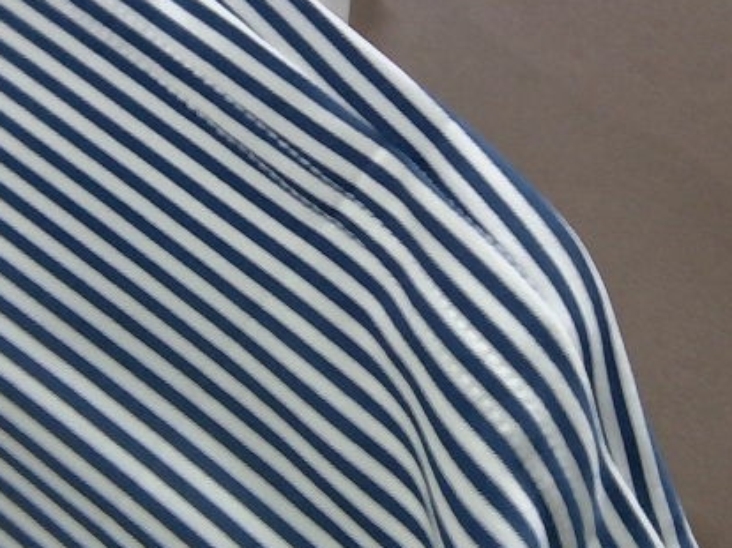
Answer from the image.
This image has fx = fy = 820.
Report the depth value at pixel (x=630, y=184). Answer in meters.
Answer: 0.180 m.
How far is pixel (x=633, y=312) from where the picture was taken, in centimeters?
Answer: 17.7 cm.
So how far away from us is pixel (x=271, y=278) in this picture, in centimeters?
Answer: 17.5 cm.
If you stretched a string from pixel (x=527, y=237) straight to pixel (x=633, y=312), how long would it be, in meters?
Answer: 0.032 m.
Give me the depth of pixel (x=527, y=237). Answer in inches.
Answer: 6.5 in.
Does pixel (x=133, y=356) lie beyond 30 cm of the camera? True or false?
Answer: False.
